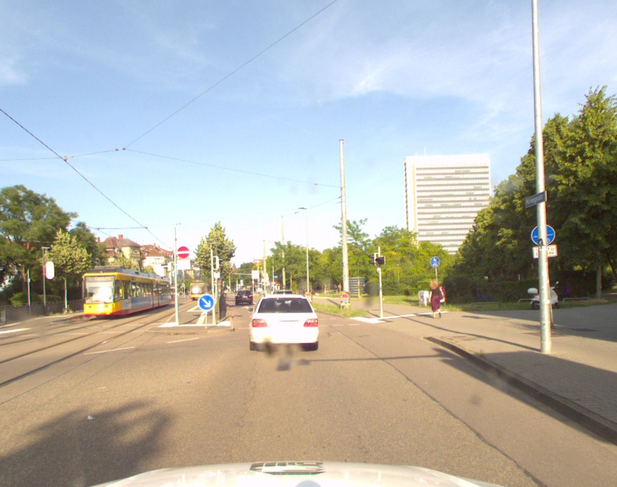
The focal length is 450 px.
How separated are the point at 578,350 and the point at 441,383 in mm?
3512

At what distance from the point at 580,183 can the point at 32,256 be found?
5181 centimetres

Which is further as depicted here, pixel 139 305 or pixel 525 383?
pixel 139 305

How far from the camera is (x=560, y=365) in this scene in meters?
7.40

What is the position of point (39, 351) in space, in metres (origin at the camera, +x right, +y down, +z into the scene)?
(-7.35, 2.92, 11.56)

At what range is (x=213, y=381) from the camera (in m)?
7.22

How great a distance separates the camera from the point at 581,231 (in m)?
27.8

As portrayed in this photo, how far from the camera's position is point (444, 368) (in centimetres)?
831

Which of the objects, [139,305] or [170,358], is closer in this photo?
[170,358]

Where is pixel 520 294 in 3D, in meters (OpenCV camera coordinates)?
(13.60, 3.36, 29.76)

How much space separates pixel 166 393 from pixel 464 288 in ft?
89.0

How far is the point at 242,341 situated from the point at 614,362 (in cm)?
911

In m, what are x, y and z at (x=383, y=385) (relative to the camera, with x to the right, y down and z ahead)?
(1.15, 2.18, 6.83)

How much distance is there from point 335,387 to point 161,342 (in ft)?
26.4

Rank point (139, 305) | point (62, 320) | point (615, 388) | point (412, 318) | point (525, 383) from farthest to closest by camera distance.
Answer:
point (139, 305) > point (62, 320) > point (412, 318) > point (525, 383) > point (615, 388)

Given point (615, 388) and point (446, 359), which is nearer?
point (615, 388)

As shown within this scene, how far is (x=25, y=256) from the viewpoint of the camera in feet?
158

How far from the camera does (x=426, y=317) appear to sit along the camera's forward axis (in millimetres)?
19764

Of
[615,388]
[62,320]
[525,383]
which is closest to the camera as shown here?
[615,388]

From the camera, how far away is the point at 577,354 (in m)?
8.36

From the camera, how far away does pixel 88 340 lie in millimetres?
14151

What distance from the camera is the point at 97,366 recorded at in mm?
8851

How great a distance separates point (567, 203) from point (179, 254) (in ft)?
76.3
